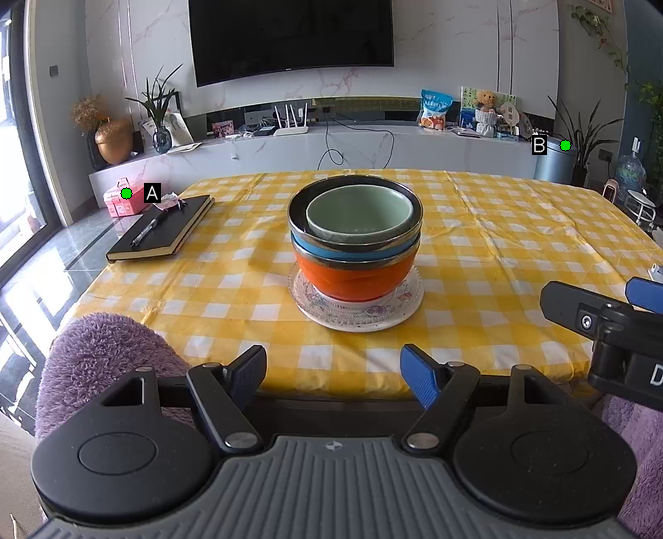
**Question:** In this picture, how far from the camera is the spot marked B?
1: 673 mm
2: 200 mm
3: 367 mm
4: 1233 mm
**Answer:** 4

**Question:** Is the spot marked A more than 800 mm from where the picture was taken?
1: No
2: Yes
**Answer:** 2

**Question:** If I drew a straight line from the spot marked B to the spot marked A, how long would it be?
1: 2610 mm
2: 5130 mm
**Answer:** 1

